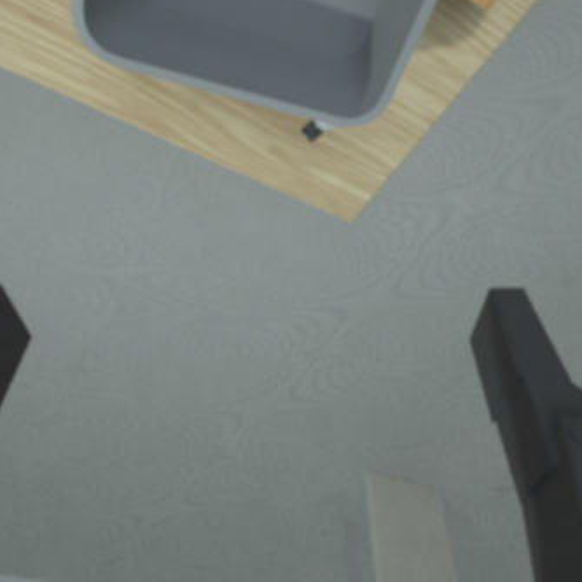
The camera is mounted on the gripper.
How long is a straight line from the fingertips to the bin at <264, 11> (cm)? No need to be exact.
Something like 28 cm.

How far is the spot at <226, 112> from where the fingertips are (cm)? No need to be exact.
approx 30 cm

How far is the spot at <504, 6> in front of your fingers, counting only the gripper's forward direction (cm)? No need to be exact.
Around 28 cm to go.

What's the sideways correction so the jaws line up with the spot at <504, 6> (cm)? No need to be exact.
14 cm to the right to line up with the spot at <504, 6>.

